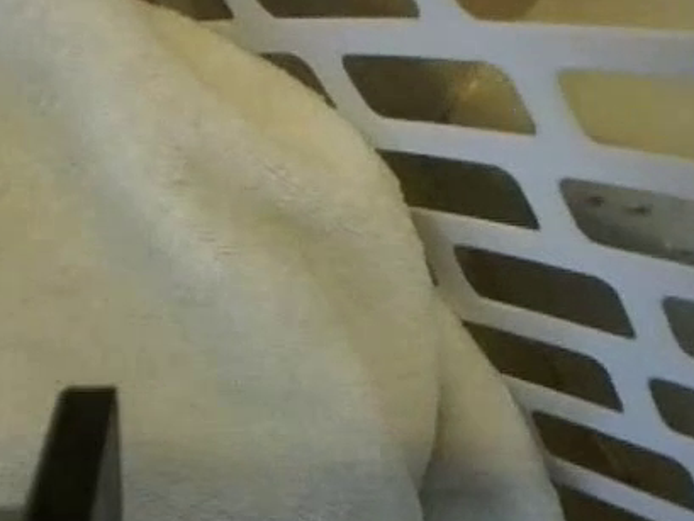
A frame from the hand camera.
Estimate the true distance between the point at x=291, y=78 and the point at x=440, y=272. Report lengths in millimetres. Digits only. 67
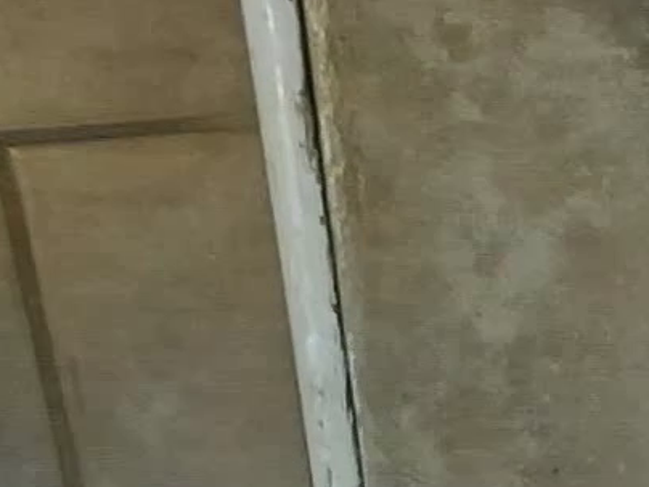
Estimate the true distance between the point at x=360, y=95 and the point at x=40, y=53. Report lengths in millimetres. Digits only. 398
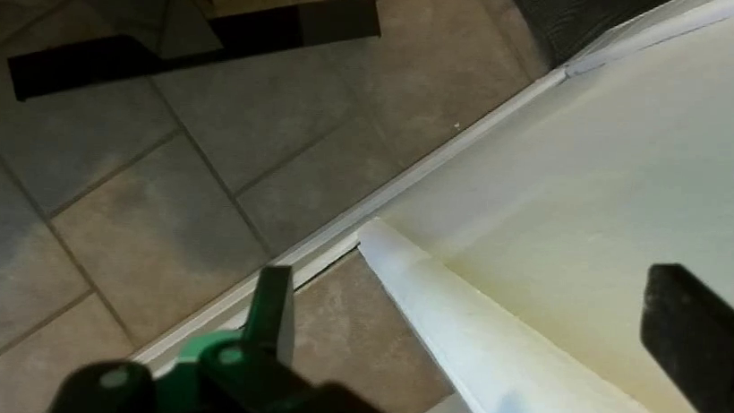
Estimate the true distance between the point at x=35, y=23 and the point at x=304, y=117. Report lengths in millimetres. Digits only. 519
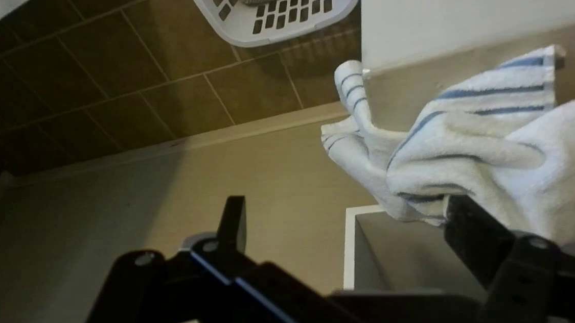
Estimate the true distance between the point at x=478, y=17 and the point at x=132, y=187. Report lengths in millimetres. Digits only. 1472
